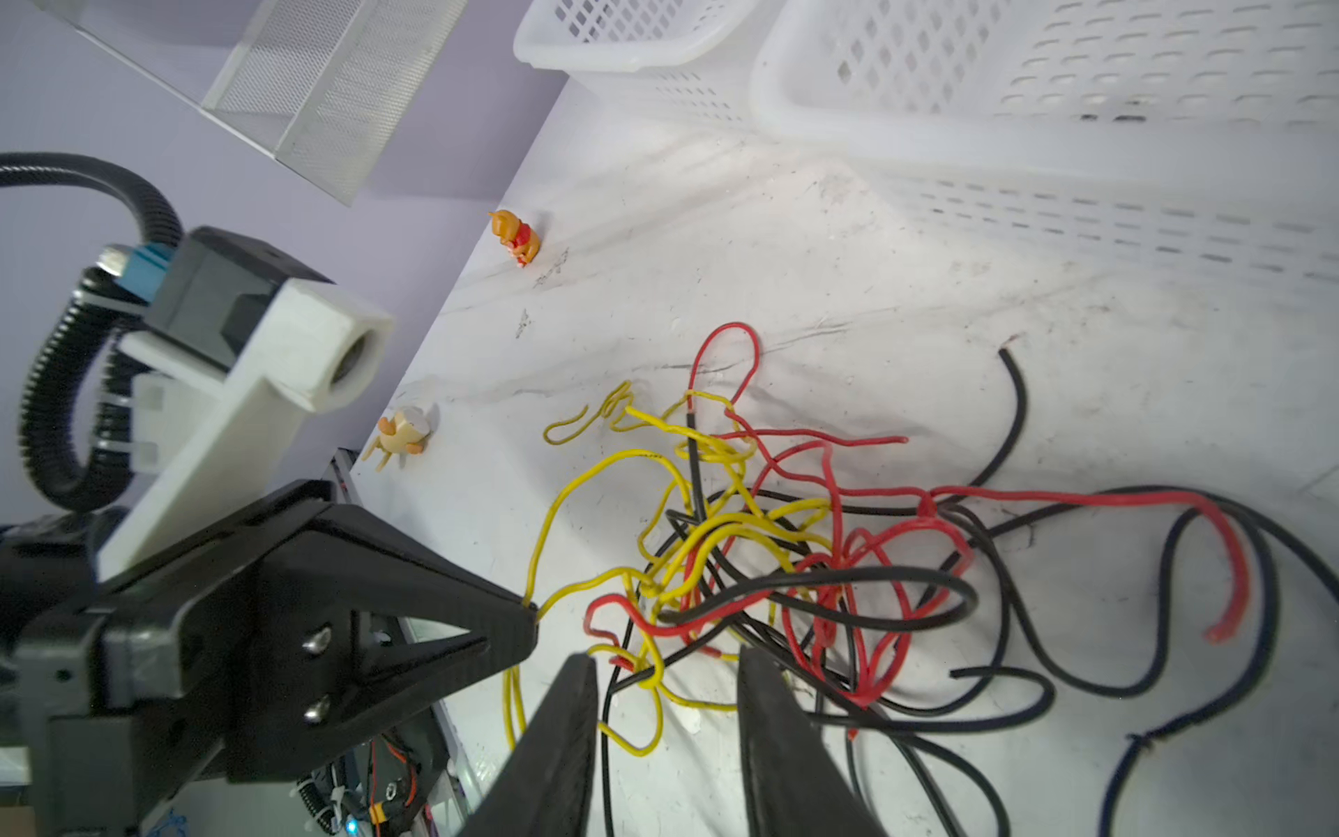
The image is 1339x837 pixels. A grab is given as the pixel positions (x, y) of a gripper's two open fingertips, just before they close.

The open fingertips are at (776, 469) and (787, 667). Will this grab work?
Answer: Yes

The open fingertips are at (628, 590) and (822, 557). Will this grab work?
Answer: No

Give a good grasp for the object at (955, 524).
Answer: [[760, 462], [775, 684]]

